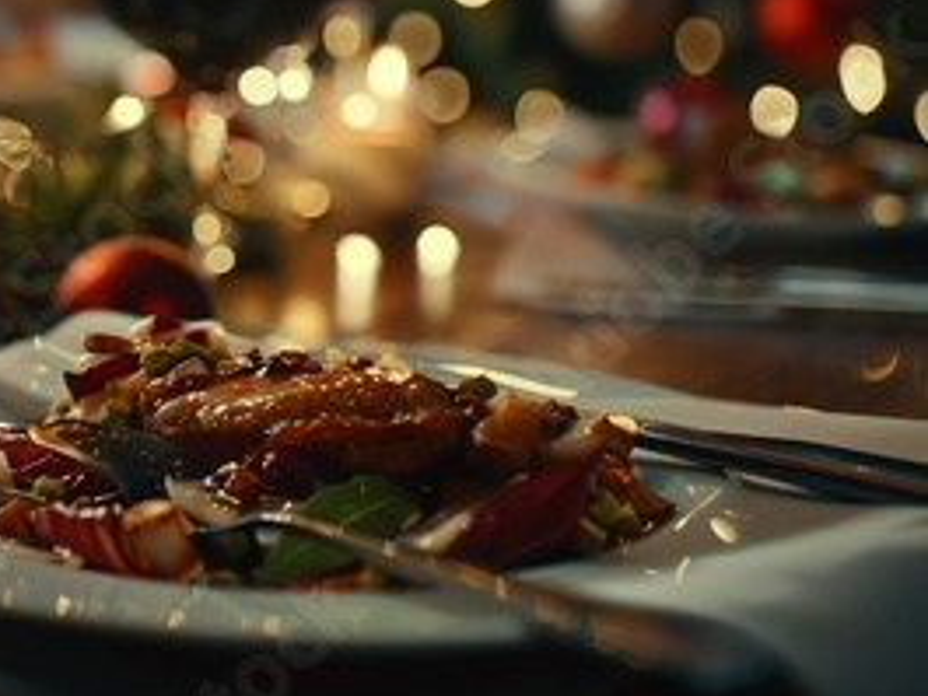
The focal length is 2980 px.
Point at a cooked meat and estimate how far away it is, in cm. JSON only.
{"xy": [285, 403], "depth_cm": 71.2}
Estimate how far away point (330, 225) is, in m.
1.213
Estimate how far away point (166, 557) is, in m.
0.657
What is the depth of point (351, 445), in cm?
69.0
